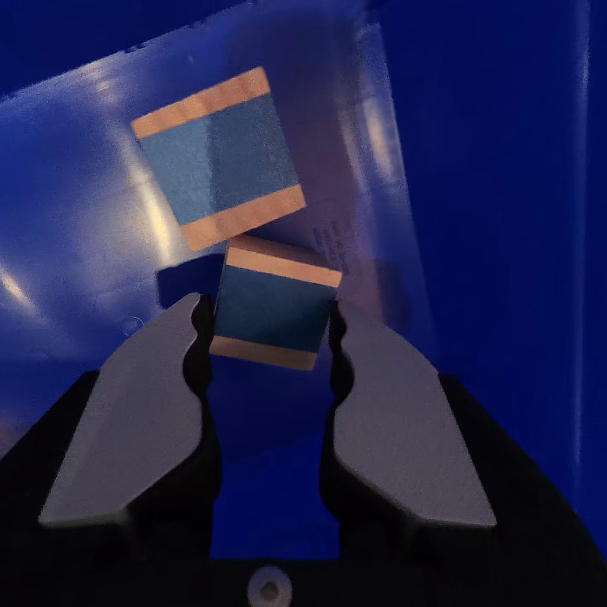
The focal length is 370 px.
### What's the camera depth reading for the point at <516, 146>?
10.8 cm

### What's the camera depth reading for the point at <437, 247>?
16.0 cm

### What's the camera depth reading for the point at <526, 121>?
10.3 cm

